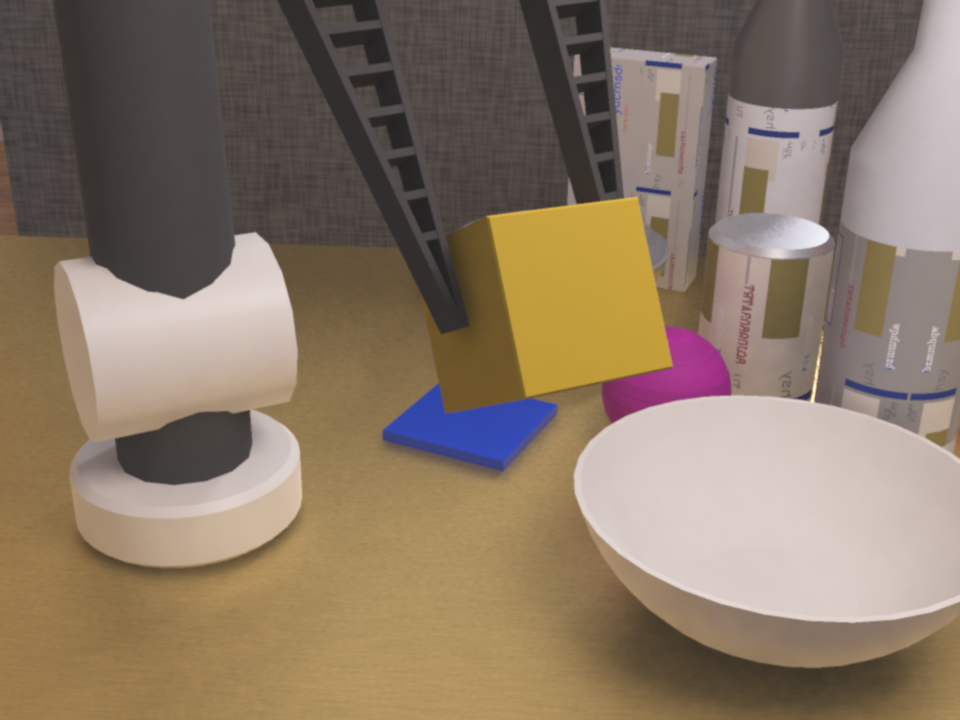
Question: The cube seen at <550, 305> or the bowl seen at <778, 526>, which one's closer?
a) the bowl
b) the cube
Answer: b

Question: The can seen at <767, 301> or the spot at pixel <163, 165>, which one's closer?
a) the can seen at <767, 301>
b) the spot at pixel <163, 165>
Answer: b

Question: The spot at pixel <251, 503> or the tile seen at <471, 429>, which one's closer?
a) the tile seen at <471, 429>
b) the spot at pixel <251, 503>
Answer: b

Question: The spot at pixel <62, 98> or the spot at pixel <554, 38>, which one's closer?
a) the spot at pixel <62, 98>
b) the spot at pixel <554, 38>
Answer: b

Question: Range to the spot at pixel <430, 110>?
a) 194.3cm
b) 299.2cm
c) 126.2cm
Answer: c

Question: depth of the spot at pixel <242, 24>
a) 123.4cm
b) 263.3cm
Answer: a

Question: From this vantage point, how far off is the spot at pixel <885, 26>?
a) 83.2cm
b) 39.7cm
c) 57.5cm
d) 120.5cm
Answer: d

